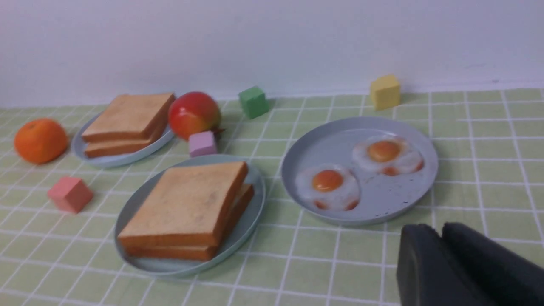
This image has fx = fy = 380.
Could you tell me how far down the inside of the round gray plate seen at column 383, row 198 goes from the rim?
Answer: 1.7 cm.
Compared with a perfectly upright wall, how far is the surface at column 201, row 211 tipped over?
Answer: 83°.
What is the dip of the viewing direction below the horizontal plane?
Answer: 38°.
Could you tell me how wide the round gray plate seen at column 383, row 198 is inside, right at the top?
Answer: 18.0 cm.
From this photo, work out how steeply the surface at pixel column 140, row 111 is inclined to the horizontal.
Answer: 0°.
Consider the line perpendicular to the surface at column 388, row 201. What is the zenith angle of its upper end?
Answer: 1°.
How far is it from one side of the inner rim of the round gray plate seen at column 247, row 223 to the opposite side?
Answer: 18.3 cm.
